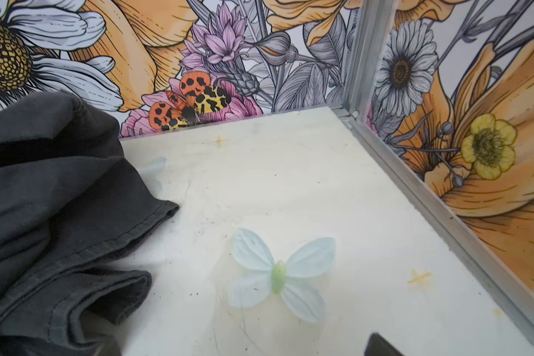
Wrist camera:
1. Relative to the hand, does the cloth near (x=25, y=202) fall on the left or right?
Left
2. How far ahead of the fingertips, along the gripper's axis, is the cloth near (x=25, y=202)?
Roughly 11.3 centimeters
